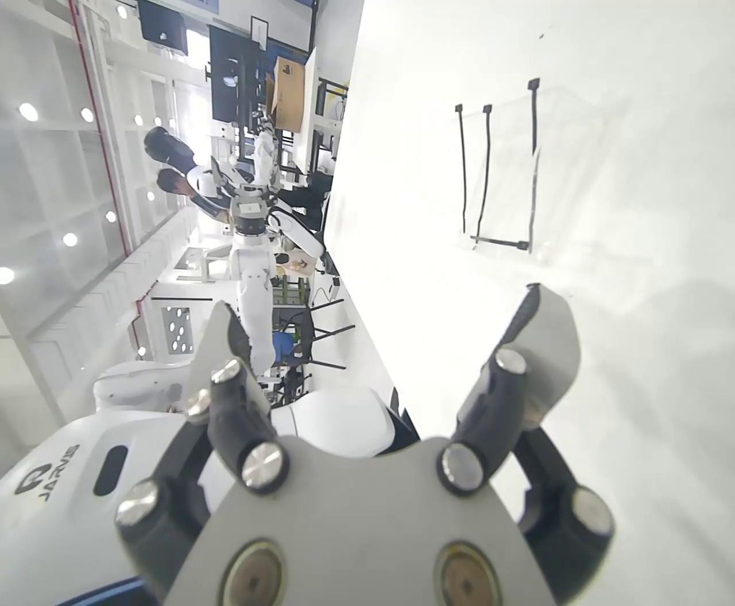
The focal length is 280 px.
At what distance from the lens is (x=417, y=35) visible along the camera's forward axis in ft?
1.091

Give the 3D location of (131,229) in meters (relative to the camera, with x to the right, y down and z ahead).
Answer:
(-4.529, -1.183, 4.791)

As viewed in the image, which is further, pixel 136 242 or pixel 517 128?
pixel 136 242

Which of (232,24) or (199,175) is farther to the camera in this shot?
(232,24)

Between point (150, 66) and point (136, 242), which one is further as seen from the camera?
point (136, 242)

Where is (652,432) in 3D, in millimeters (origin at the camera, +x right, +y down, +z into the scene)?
(137, 68, 125)

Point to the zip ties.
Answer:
(487, 168)

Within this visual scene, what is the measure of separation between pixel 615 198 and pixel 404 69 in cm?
35.2

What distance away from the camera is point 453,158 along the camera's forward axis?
0.859 feet

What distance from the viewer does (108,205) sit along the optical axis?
437.1 centimetres

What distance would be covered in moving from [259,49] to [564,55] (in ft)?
17.290

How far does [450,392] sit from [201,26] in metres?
5.999

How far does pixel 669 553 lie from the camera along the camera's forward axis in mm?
117

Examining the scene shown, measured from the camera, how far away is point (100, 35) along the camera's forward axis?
354.0 centimetres

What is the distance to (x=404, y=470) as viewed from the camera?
0.195ft

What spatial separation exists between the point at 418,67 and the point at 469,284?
29.5 cm

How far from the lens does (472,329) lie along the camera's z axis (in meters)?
0.231

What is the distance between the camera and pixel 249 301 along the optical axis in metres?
0.635
